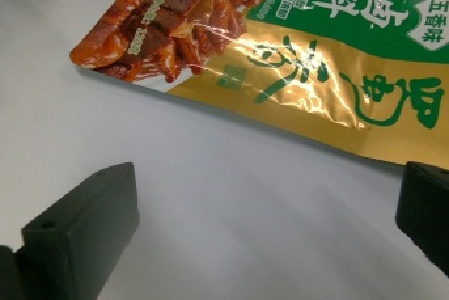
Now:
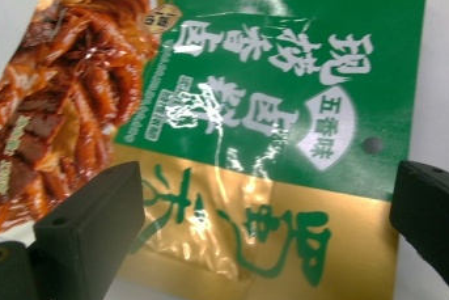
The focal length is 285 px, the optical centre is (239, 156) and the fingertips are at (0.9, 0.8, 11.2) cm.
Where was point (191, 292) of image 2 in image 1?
[312, 137]
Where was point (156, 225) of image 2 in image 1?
[283, 82]
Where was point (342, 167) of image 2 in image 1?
out of view
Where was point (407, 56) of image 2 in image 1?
out of view
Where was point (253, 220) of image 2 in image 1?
[369, 85]
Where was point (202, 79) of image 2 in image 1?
out of view
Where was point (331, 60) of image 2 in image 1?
out of view
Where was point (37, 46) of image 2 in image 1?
out of view
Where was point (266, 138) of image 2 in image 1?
[381, 28]
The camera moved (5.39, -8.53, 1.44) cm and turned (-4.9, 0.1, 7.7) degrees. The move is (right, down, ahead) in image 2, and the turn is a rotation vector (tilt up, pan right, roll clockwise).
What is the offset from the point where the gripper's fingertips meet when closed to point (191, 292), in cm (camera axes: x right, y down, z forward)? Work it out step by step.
Same point in image 1: (312, 137)
Lens distortion: small
Without the rotation = (312, 137) rotated by (4.9, -0.1, -7.7) degrees = (307, 103)
Shift in y = 103 − 292 = -189 px
Pixels from centre = 103 − 156 = -53 px
Depth = (focal length × move down − pixels from centre × move ahead) ÷ shift = (285 × (-8.53) − (-53) × 1.44) ÷ (-189) = (-2431.05 − (-76.32)) ÷ (-189) = -2354.73 ÷ (-189) = 12.5 cm
Right of the camera = (x − centre x) × depth ÷ focal length = (191 − 239) × 12.5 ÷ 285 = -2.1 cm
Down from the camera = (y − centre y) × depth ÷ focal length = (292 − 156) × 12.5 ÷ 285 = 6.0 cm
From the fingertips = (right, down, depth) − fingertips = (-2.1, 6.0, 12.5) − (0.9, 0.8, 11.2) = (-3.0, 5.2, 1.3) cm
Between the fingers? no
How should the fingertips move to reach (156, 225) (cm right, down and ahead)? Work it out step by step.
Same point in image 1: (283, 82)
Lens distortion: small
Without the rotation = (283, 82) rotated by (4.9, -0.1, -7.7) degrees = (271, 50)
Shift in y = 50 − 225 = -175 px
Pixels from centre = 50 − 156 = -106 px
Depth = (focal length × move down − pixels from centre × move ahead) ÷ shift = (285 × (-8.53) − (-106) × 1.44) ÷ (-175) = (-2431.05 − (-152.64)) ÷ (-175) = -2278.41 ÷ (-175) = 13.0 cm
Right of the camera = (x − centre x) × depth ÷ focal length = (156 − 239) × 13.0 ÷ 285 = -3.8 cm
Down from the camera = (y − centre y) × depth ÷ focal length = (225 − 156) × 13.0 ÷ 285 = 3.1 cm
From the fingertips = (right, down, depth) − fingertips = (-3.8, 3.1, 13.0) − (0.9, 0.8, 11.2) = (-4.7, 2.3, 1.8) cm
Between the fingers? no
